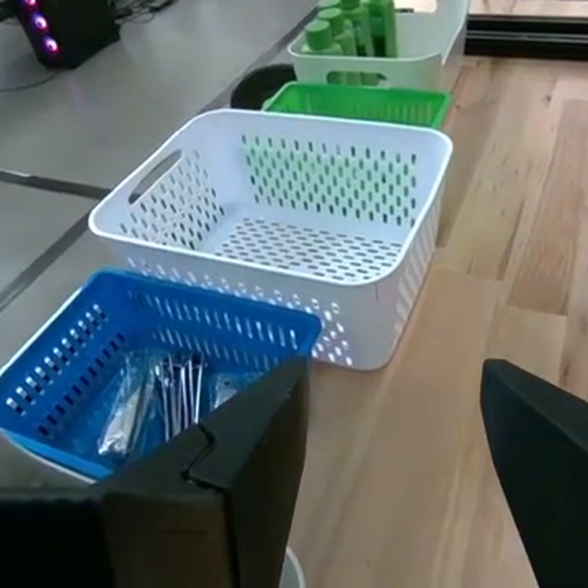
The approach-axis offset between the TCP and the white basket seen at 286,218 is 32 cm.
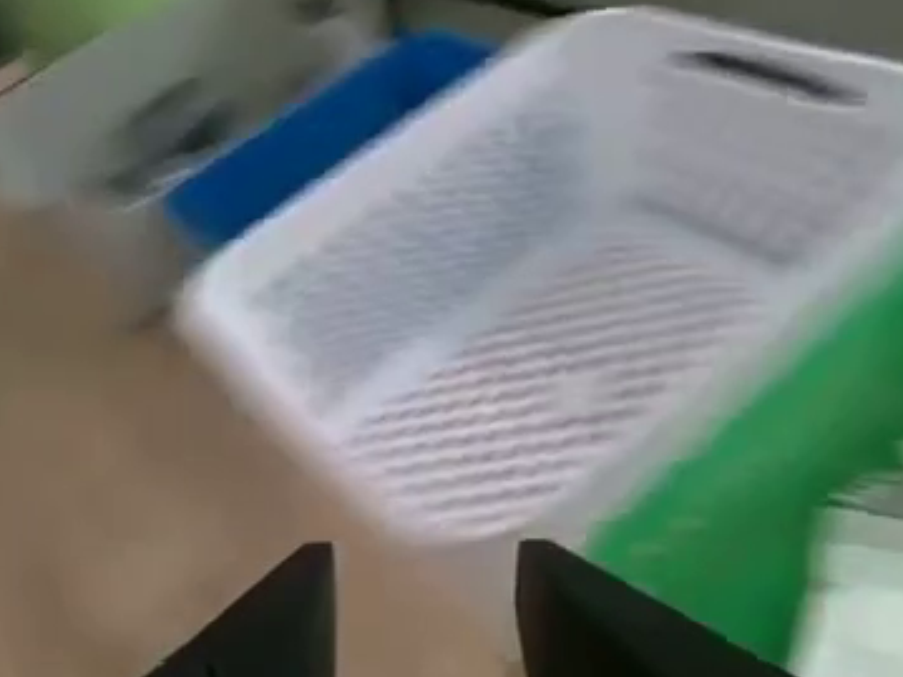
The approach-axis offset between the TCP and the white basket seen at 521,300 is 23 cm.
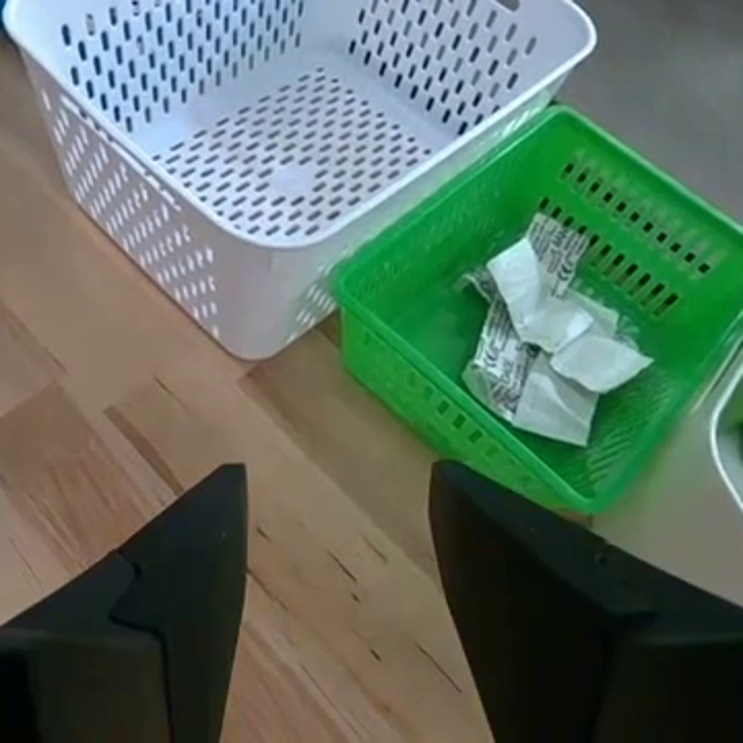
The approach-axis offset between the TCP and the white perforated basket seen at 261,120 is 26 cm.
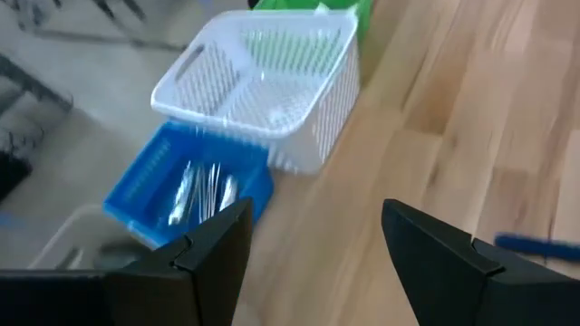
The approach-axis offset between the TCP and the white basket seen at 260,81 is 32 cm.
